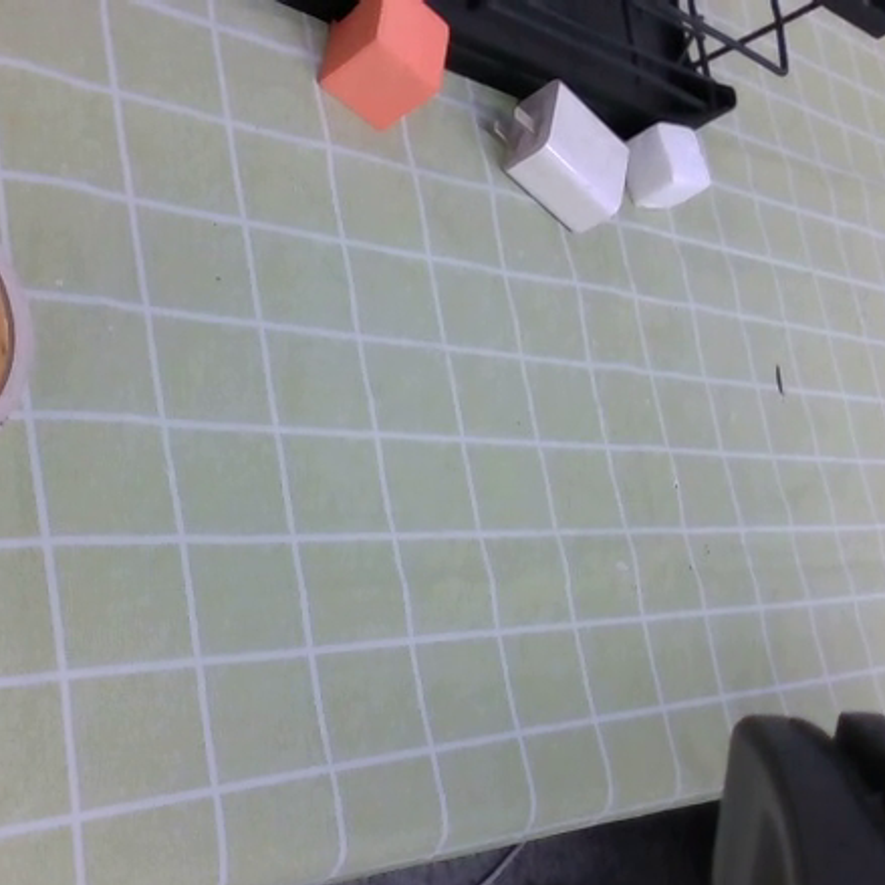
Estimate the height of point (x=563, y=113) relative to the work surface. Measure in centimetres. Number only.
2.8
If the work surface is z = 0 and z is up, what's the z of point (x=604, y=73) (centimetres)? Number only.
2.9
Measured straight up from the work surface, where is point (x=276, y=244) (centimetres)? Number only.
0.0
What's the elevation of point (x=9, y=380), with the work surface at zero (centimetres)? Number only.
1.7
